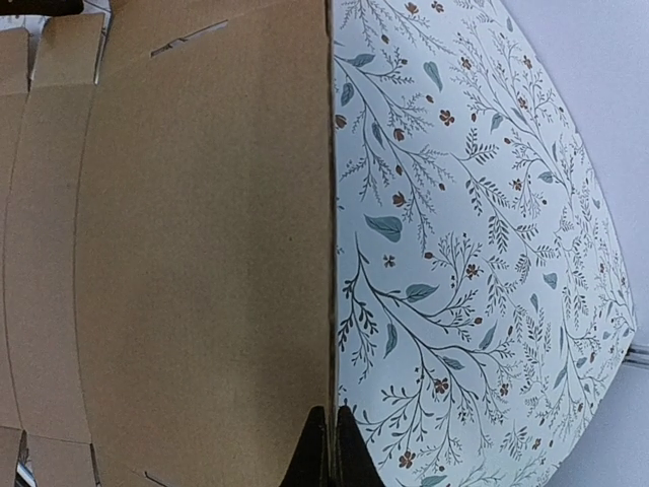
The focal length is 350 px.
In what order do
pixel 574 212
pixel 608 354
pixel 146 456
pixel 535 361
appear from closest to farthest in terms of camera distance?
1. pixel 146 456
2. pixel 535 361
3. pixel 574 212
4. pixel 608 354

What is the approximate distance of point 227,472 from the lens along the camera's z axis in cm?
12.9

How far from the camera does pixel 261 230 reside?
0.429ft

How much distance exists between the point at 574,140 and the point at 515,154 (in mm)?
150

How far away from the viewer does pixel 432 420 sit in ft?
0.898

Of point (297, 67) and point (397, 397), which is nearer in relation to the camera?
point (297, 67)

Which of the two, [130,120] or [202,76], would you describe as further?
[130,120]

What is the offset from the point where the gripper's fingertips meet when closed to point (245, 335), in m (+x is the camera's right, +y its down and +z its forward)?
(-0.032, -0.016, 0.036)

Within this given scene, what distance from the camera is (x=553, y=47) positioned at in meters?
0.337

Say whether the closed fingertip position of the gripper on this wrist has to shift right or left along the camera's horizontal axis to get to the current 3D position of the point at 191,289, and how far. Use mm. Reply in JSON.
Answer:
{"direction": "left", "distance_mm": 61}

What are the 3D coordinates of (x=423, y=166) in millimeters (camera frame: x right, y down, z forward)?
(82, -63, 281)

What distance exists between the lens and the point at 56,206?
18.5 centimetres

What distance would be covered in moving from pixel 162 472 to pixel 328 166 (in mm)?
182

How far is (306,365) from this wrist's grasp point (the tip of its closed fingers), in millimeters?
26

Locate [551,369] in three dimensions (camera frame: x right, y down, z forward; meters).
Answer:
(0.269, 0.153, 0.334)

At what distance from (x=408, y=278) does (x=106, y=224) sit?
0.720ft

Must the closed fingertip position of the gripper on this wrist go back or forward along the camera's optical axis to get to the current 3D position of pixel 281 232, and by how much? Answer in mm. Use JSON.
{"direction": "forward", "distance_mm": 34}

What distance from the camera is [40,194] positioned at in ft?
0.592

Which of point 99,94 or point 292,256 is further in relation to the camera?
point 99,94

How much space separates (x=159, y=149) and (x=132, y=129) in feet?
0.112

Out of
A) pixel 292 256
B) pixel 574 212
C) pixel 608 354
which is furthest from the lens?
pixel 608 354

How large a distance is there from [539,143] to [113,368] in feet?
1.495

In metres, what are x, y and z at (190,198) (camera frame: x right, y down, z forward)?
(-0.062, -0.020, 0.149)

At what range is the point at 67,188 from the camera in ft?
0.617

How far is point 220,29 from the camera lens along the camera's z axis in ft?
0.506

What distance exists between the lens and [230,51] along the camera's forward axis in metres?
0.149

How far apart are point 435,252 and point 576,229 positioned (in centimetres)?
24.0
